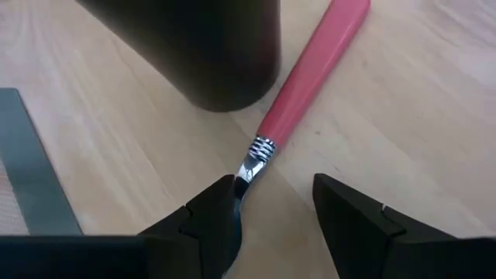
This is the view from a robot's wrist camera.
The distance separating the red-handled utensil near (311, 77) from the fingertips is 5.2cm.
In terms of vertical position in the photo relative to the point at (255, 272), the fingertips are further up.
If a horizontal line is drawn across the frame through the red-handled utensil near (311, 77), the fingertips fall below it.
